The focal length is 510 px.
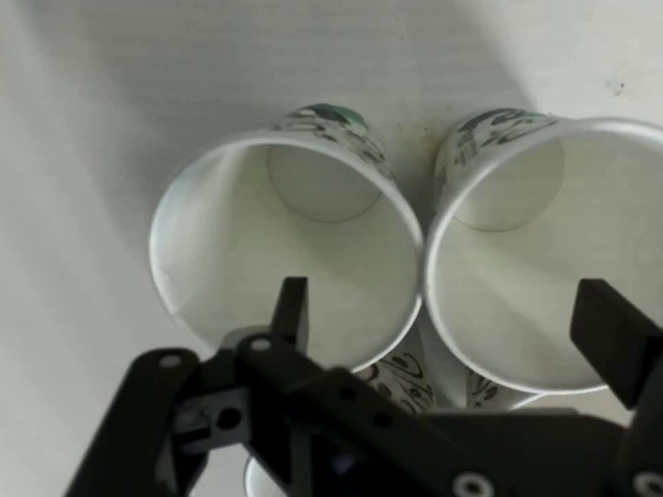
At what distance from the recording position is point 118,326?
33.2cm

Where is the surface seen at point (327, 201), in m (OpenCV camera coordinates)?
(-0.002, -0.025, 0.271)

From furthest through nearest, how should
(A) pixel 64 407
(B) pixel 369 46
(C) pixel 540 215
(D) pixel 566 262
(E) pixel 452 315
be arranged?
(A) pixel 64 407 > (C) pixel 540 215 > (B) pixel 369 46 > (D) pixel 566 262 > (E) pixel 452 315

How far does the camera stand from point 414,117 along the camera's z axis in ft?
0.805

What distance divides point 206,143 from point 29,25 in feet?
0.324

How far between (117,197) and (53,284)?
8.3 cm

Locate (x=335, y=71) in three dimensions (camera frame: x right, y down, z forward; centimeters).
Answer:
(0.2, -8.4, 24.0)

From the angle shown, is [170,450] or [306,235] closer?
[170,450]

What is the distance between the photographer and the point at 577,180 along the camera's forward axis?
236 mm

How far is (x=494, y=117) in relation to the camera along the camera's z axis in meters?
0.211

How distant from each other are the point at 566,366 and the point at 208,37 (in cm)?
20.8

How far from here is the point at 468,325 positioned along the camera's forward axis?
0.565ft

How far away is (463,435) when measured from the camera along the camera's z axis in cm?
8.8

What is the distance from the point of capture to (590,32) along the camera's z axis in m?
0.219

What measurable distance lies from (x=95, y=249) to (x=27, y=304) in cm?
7.1

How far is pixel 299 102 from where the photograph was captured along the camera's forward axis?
250 mm

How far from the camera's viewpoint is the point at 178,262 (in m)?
0.171

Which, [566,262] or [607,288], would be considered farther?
[566,262]

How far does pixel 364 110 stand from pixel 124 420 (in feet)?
0.627

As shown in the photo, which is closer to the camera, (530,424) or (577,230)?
(530,424)

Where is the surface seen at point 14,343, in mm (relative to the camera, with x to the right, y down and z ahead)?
(-216, 65, 351)

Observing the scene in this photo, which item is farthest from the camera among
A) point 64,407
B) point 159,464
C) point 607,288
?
point 64,407

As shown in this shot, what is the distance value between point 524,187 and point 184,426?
207 millimetres
